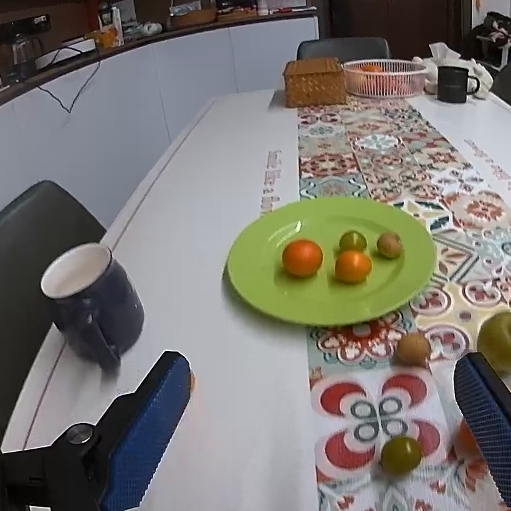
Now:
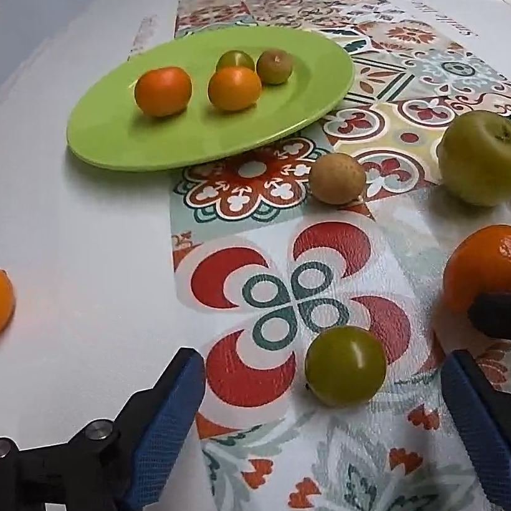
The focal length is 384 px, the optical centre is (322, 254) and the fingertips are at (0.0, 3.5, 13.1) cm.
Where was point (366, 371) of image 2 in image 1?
[411, 456]
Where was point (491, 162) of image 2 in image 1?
[504, 350]
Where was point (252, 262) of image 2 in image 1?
[357, 392]
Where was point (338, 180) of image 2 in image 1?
[414, 352]
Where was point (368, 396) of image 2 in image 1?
[410, 471]
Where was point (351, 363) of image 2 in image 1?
[404, 452]
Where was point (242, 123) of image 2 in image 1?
[356, 293]
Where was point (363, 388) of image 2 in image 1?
[408, 467]
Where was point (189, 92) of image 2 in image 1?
[320, 262]
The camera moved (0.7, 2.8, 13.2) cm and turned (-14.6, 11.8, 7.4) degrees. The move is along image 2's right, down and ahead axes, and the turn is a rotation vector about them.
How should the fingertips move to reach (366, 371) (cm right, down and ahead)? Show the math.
Same point in image 1: (411, 456)
Lens distortion: too large to triangulate
Depth: about 11.7 cm
Right of the camera = (x - centre x) * depth / focal length = (366 - 322) * 11.7 / 384 = 1.3 cm
Down from the camera = (y - centre y) * depth / focal length = (371 - 254) * 11.7 / 384 = 3.6 cm
From the fingertips = (right, down, depth) - fingertips = (1.3, 3.6, 11.7) - (0.0, 3.5, 13.1) = (1.3, 0.1, -1.4) cm
Would the fingertips close on that exact spot? yes
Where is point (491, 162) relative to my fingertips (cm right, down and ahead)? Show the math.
Same point in image 1: (504, 350)
Lens distortion: too large to triangulate
Depth: about 15.9 cm
Right of the camera: about 7.7 cm
Down from the camera: about -4.2 cm
From the fingertips = (right, down, depth) - fingertips = (7.7, -4.2, 15.9) - (0.0, 3.5, 13.1) = (7.7, -7.7, 2.8) cm
Would the fingertips close on that exact spot? no
